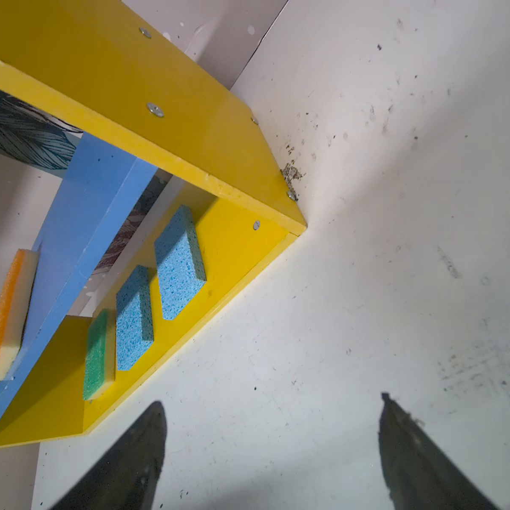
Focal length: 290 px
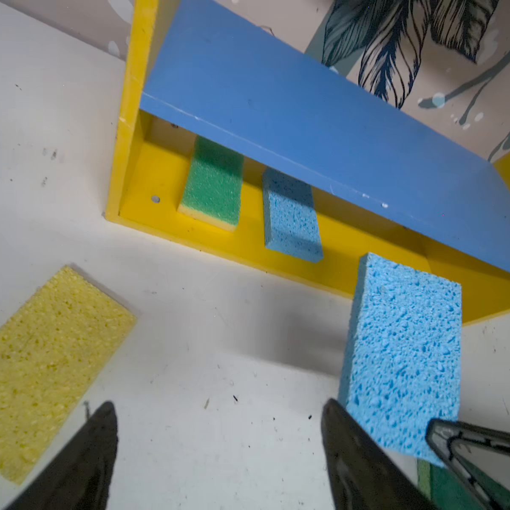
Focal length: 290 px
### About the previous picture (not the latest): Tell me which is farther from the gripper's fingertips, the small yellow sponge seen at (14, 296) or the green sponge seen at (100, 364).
The green sponge

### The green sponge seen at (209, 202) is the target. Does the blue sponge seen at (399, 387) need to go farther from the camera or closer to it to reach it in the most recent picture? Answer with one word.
Farther

